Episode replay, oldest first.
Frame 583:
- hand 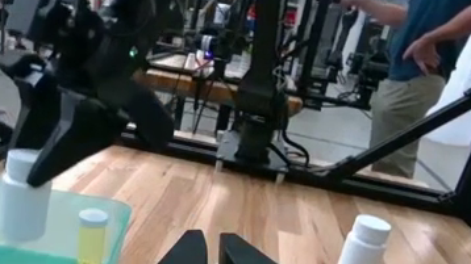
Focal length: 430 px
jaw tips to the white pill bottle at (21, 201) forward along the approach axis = 22.9 centimetres
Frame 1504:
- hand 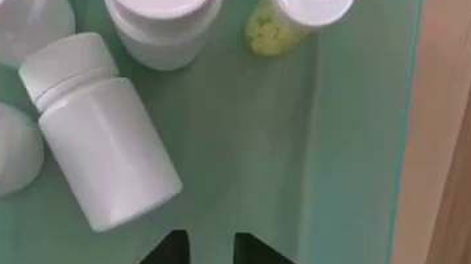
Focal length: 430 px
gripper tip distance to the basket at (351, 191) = 11.7 centimetres
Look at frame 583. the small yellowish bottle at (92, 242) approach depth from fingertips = 24.7 centimetres
